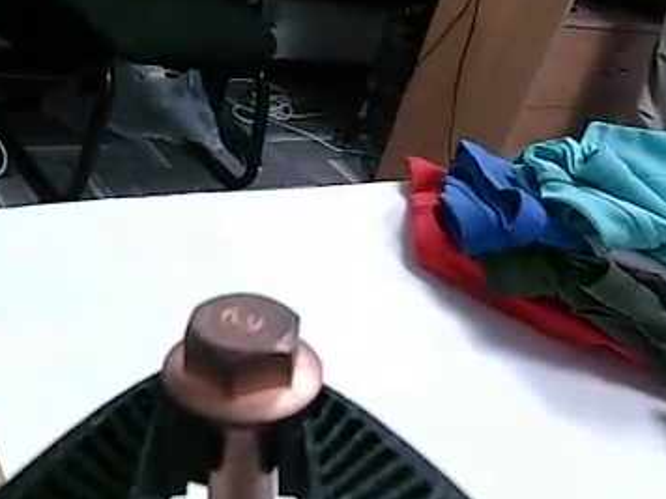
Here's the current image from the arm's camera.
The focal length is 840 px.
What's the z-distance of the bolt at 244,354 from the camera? 4.6 inches
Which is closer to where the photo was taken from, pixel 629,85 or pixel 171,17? pixel 171,17
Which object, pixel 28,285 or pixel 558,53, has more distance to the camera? pixel 558,53
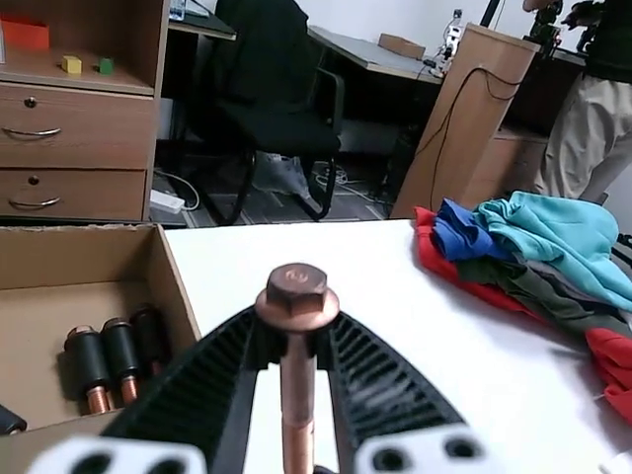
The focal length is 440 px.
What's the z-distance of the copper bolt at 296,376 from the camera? 5.1 inches
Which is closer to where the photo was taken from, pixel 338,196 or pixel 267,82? pixel 267,82
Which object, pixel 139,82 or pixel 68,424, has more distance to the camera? pixel 139,82
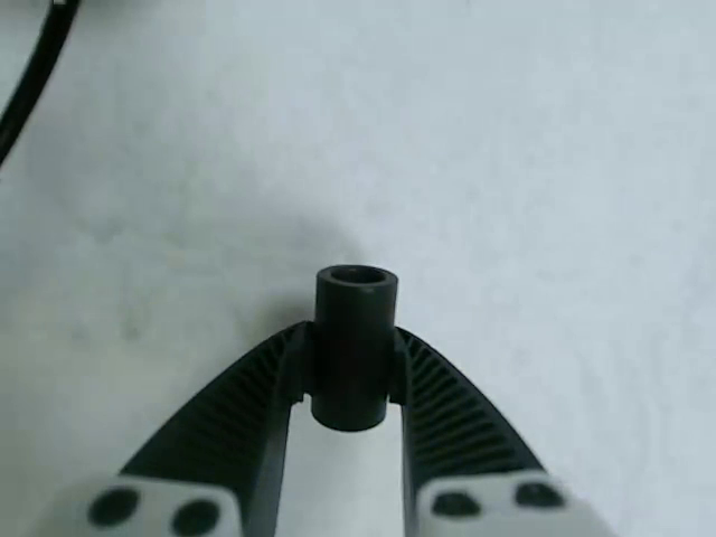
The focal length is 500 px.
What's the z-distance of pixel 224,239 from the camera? 5.7 inches
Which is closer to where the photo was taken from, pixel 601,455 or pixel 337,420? pixel 337,420
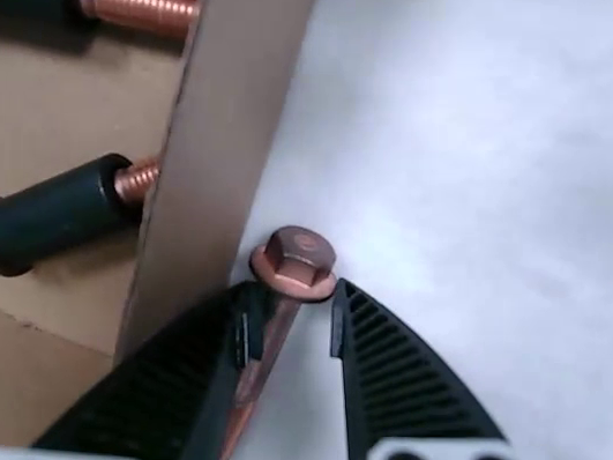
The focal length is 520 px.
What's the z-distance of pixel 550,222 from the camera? 4.5 inches
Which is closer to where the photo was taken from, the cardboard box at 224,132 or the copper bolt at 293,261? the cardboard box
